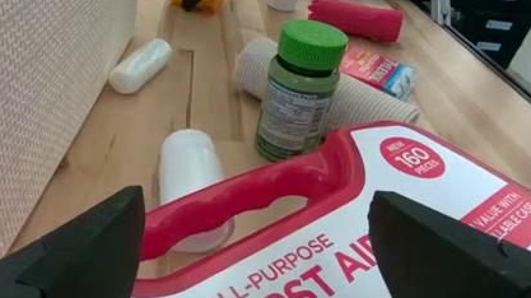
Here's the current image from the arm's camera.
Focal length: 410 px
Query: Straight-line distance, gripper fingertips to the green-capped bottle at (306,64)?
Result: The green-capped bottle at (306,64) is 0.220 meters away.
